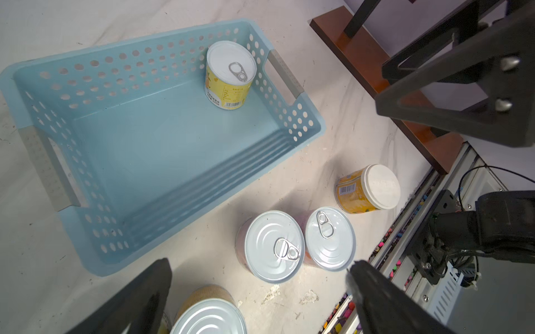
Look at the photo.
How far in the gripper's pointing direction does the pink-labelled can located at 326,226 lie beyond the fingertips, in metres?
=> 0.125 metres
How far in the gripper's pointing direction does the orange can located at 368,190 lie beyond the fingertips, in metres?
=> 0.166 metres
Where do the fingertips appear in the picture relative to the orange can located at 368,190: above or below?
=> Below
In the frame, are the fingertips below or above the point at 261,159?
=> Below
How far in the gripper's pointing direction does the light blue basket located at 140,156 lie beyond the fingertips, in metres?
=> 0.176 metres
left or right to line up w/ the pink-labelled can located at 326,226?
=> Right
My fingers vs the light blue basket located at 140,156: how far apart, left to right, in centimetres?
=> Left 17.0 centimetres
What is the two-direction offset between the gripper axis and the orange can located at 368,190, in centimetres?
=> Right 15.4 centimetres / down 6.7 centimetres
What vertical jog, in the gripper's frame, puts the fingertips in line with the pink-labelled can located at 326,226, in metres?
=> Down 0.093 metres
